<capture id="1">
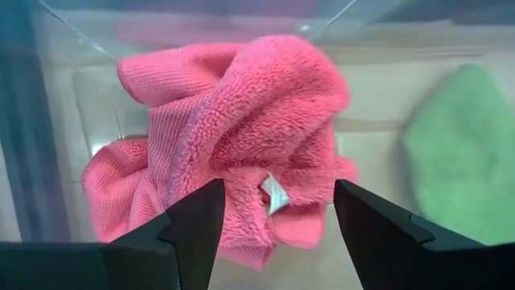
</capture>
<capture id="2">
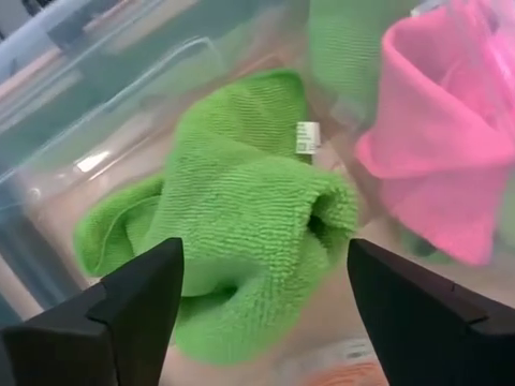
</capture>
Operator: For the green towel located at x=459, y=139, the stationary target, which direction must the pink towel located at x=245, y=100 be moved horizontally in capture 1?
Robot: right
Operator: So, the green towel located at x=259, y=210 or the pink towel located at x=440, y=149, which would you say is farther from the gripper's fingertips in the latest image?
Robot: pink towel
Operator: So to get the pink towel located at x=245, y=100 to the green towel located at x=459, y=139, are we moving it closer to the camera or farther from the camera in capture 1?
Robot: farther
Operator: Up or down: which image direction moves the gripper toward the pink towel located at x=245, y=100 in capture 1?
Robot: up
